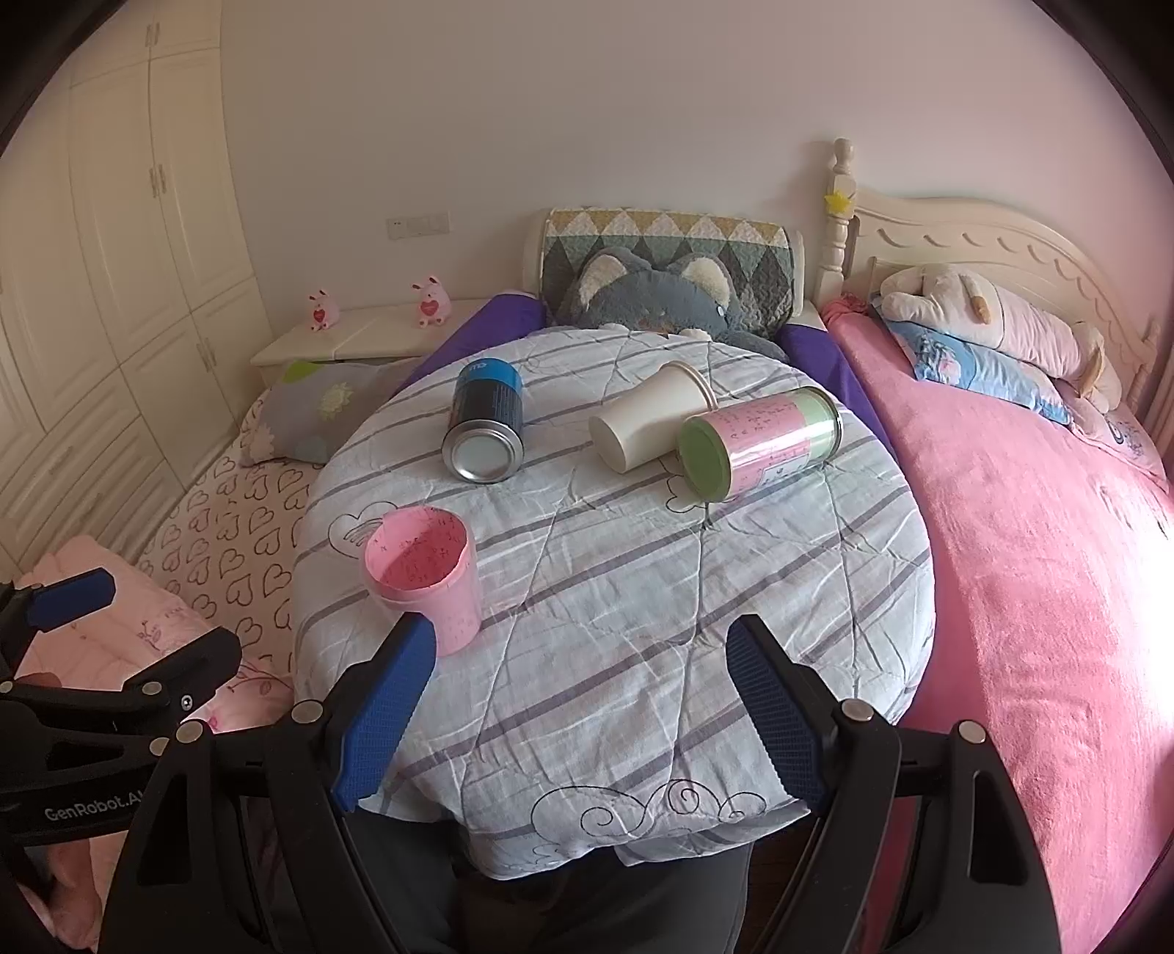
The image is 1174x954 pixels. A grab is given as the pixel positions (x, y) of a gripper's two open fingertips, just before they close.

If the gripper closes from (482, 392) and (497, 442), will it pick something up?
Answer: No

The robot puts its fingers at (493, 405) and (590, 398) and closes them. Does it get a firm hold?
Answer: No

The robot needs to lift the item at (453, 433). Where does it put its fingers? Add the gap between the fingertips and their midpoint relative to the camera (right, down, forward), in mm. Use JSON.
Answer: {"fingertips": [[439, 428], [539, 407]], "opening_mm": 90, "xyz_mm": [-79, -75, 387]}

